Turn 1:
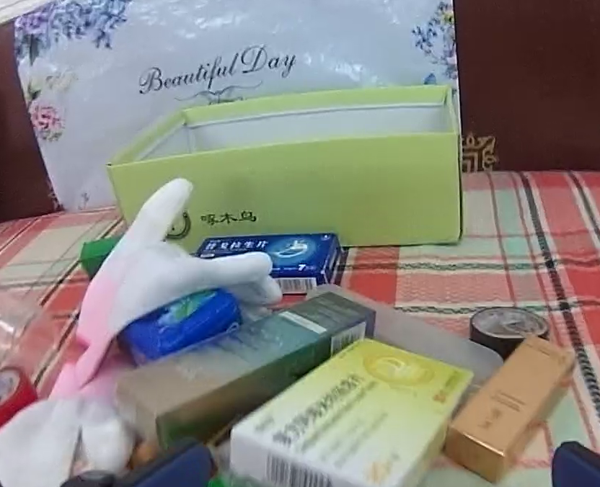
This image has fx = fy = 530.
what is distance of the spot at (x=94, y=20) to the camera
roughly 520 mm
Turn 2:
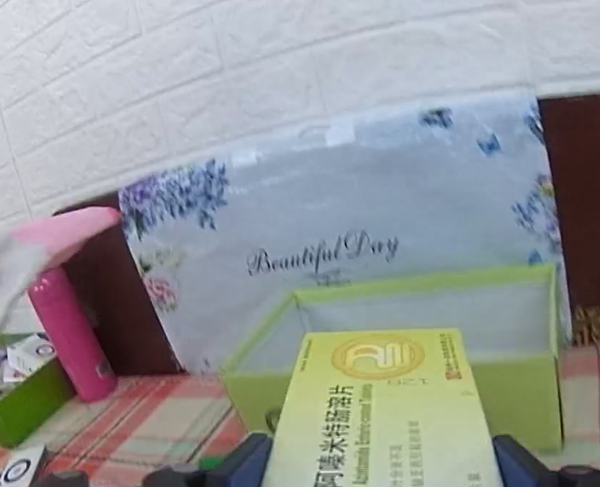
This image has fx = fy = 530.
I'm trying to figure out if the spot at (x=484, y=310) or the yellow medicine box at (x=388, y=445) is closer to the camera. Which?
the yellow medicine box at (x=388, y=445)
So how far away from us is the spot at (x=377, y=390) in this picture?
roughly 140 mm
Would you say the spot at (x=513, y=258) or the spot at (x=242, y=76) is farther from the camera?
the spot at (x=242, y=76)
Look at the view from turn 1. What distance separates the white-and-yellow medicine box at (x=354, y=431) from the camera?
roughly 196 mm
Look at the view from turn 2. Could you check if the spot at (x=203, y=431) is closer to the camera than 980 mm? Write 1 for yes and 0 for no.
1
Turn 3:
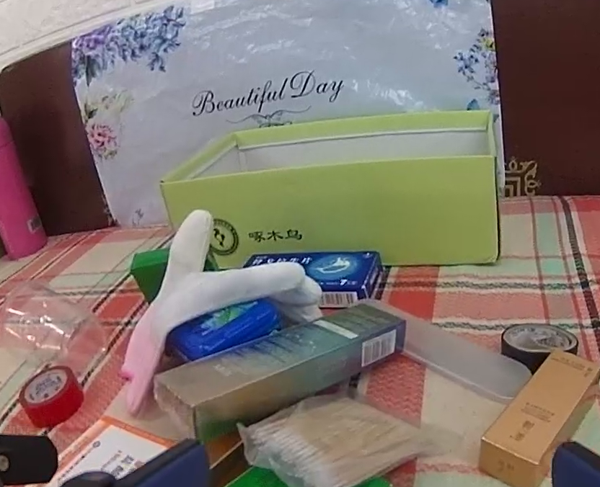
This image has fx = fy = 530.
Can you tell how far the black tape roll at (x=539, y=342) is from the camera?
roughly 282 mm
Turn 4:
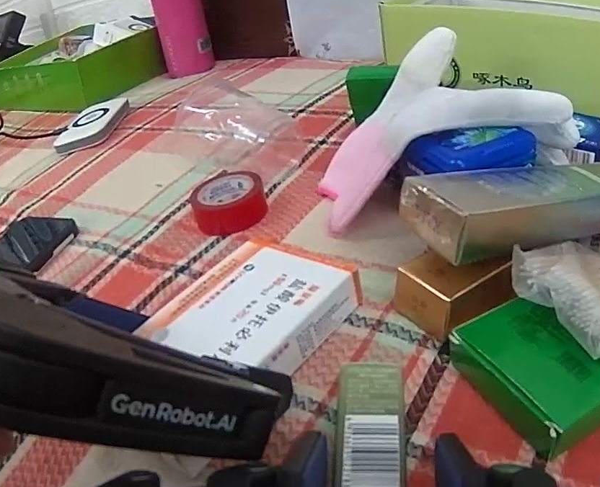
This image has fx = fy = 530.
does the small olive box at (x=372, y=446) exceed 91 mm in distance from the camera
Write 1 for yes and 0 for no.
1
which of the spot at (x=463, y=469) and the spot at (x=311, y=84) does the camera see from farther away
the spot at (x=311, y=84)
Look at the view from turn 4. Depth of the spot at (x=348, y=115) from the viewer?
roughly 429 mm
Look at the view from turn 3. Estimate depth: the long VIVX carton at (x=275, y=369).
roughly 256 mm
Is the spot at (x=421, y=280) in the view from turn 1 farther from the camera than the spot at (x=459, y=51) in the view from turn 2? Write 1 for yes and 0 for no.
0
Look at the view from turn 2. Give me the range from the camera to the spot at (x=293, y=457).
roughly 120 mm
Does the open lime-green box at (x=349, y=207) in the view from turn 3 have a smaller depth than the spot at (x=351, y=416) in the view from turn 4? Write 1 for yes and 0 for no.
0
